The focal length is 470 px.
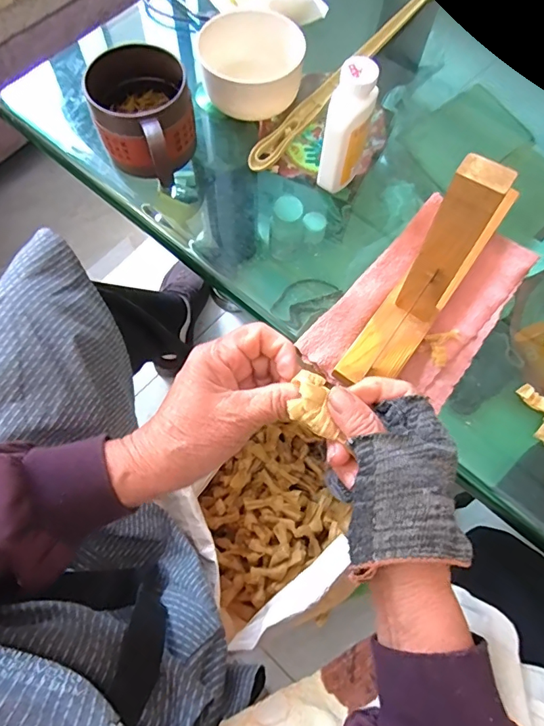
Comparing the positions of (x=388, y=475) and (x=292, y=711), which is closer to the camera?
(x=388, y=475)

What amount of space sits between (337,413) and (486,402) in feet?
1.698

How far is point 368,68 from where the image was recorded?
0.385 m

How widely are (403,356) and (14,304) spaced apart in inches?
13.67

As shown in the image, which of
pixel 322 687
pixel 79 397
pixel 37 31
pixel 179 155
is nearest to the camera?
pixel 322 687

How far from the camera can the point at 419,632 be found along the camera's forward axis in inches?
9.71

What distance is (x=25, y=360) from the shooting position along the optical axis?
41.0 cm

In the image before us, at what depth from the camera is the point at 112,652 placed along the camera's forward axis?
0.331 metres

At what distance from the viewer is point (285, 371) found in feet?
0.979

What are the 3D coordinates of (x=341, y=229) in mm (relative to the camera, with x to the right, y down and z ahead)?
(115, -220, 775)

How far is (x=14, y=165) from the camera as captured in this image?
3.260 ft

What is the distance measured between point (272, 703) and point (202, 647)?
70mm

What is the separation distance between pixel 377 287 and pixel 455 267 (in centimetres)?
9.4

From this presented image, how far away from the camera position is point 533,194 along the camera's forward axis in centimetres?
82.8

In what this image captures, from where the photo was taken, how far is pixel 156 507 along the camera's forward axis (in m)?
0.507

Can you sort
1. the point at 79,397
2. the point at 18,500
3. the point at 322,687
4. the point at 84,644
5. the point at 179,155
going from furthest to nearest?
the point at 179,155 → the point at 79,397 → the point at 322,687 → the point at 84,644 → the point at 18,500

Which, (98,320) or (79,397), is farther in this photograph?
(98,320)

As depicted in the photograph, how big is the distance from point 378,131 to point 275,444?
53.3cm

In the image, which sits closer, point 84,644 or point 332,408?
point 332,408

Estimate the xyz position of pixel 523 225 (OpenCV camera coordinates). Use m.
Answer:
(0.429, -0.233, 0.798)

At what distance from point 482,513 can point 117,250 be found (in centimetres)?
83.7

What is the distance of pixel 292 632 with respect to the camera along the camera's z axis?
71.6 centimetres

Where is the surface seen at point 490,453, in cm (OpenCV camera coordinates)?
(31.7, 13.1, 68.1)
